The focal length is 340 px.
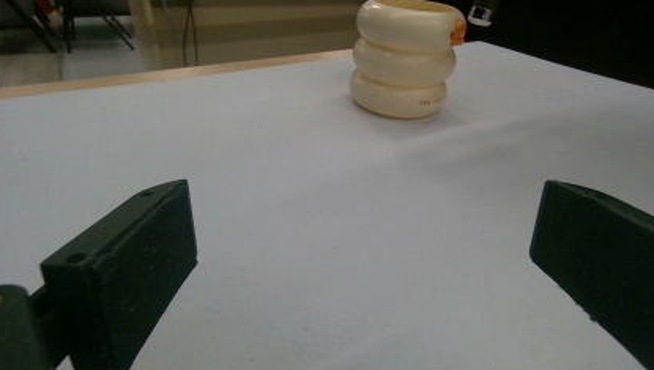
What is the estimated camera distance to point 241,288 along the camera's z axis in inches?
6.73

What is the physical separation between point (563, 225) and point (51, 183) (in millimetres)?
280

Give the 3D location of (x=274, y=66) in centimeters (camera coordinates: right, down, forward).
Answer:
(-7.0, -15.8, 45.7)

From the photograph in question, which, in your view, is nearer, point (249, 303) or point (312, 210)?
point (249, 303)

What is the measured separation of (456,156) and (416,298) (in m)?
0.160

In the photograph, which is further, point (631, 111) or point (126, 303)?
point (631, 111)

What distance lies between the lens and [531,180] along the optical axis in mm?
274

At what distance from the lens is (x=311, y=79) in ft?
1.407

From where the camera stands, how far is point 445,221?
0.224m

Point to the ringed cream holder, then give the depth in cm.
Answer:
[402,55], 31.2 cm

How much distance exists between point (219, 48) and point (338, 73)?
1.221 meters

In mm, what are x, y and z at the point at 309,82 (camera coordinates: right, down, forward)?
(-21, -125, 418)

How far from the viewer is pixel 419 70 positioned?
31.5cm

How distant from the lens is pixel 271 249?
194 mm

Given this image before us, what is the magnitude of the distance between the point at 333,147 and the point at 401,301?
0.155 meters

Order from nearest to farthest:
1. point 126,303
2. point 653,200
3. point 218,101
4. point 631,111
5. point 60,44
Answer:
1. point 126,303
2. point 653,200
3. point 218,101
4. point 631,111
5. point 60,44

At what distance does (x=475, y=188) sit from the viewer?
0.848 ft

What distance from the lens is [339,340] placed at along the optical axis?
15.2cm
